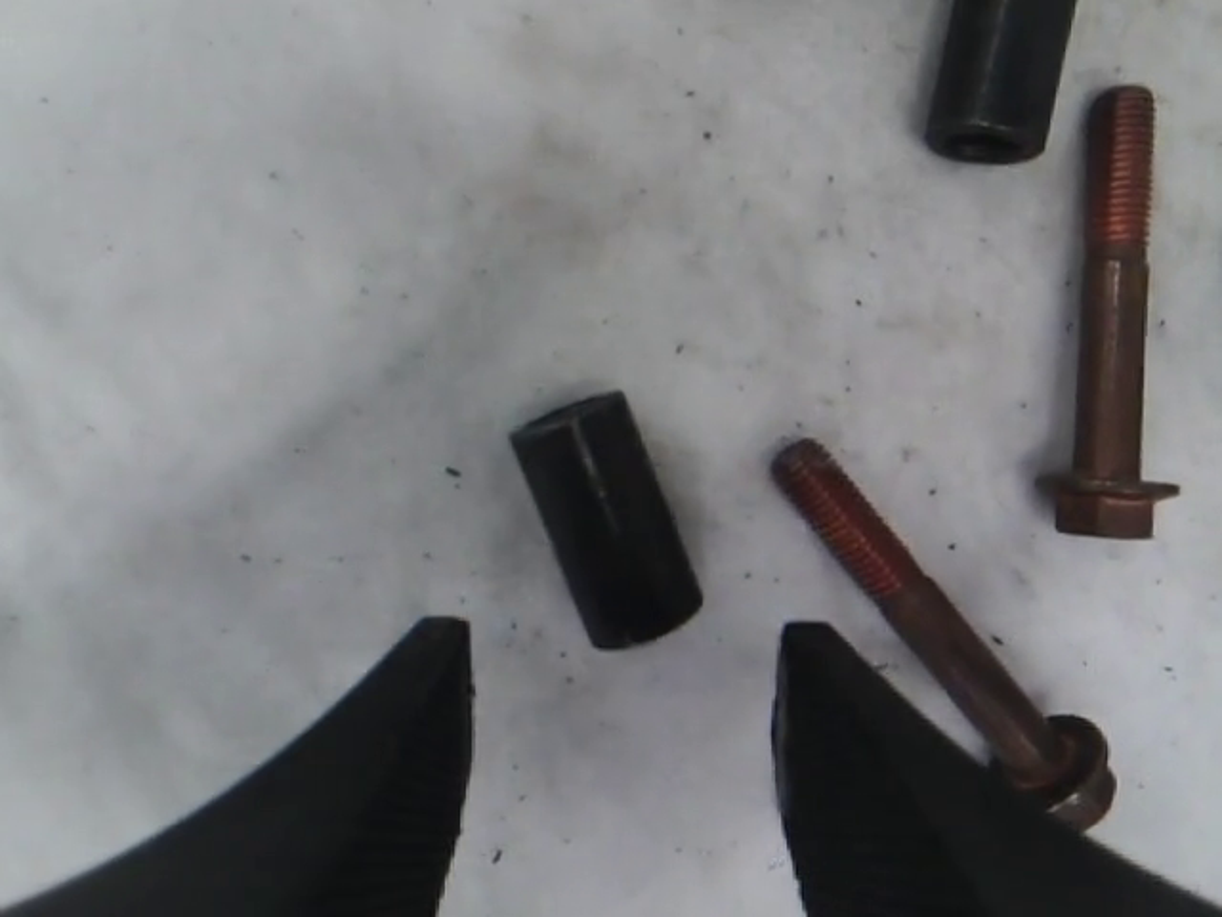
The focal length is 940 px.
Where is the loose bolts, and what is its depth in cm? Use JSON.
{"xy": [917, 602], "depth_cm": 14.5}
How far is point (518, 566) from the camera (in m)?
0.14
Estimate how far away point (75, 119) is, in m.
0.13
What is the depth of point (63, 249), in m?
0.13
